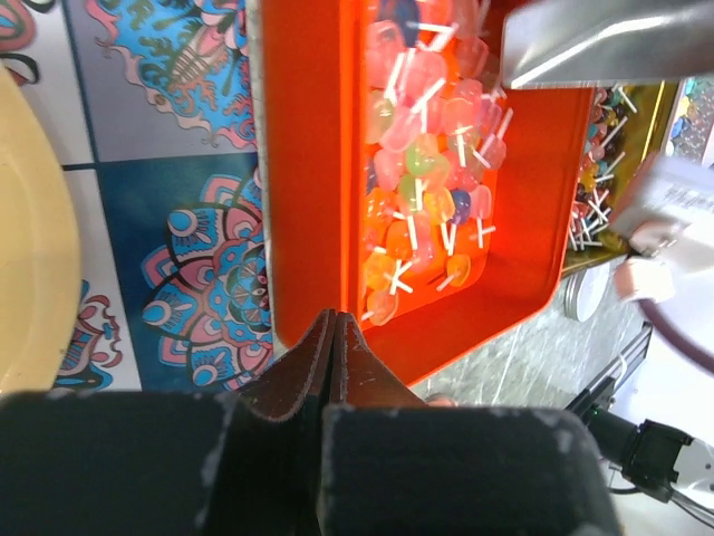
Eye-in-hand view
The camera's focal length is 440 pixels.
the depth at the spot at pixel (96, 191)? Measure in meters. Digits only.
0.147
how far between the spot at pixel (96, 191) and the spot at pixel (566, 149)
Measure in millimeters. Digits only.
248
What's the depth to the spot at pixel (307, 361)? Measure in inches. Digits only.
3.9
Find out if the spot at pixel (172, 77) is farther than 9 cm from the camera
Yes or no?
yes
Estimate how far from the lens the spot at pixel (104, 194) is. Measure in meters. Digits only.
0.149
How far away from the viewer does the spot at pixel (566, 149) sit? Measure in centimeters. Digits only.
26.1
